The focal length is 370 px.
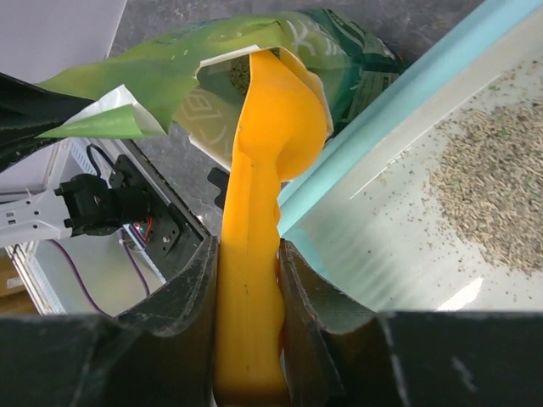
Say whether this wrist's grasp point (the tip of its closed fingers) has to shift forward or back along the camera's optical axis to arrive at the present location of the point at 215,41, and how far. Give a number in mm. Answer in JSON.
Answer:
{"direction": "forward", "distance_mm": 74}

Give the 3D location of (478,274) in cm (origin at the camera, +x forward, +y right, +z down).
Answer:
(36.1, 20.0, 6.9)

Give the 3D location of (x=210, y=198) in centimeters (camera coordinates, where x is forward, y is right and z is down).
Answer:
(55.0, -9.2, -0.7)

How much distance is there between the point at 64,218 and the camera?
486mm

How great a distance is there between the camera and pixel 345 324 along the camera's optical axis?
0.227 feet

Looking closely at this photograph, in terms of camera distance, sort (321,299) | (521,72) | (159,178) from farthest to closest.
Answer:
1. (159,178)
2. (521,72)
3. (321,299)

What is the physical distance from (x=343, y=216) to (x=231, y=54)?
0.268 metres

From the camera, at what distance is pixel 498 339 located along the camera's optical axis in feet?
0.111

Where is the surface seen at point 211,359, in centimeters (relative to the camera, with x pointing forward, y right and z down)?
(9.7, -1.6, 4.2)

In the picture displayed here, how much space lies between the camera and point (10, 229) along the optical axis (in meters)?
0.445

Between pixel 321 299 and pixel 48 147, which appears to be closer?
pixel 321 299

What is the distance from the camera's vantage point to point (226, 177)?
0.518m

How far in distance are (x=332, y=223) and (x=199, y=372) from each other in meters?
0.372

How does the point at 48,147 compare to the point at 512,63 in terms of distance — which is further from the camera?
the point at 48,147

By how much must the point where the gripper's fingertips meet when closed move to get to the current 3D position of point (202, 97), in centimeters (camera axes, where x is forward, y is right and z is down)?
(9.0, -3.7, -8.8)

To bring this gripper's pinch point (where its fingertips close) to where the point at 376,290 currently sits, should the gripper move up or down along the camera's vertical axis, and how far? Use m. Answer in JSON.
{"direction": "down", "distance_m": 0.081}

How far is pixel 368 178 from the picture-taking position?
0.407 meters

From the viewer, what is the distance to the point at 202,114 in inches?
9.46

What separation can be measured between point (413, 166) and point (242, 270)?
308mm

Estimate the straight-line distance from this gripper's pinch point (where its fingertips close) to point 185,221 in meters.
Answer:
0.452

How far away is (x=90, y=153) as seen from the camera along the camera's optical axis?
71.2cm

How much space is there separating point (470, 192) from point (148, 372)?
36.0 cm

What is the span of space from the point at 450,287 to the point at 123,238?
1.810 ft

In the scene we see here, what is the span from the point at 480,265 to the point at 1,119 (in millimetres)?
403

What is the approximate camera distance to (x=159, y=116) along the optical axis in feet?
0.644

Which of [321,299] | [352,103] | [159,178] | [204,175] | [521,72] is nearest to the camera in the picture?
[321,299]

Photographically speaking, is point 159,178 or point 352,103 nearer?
point 352,103
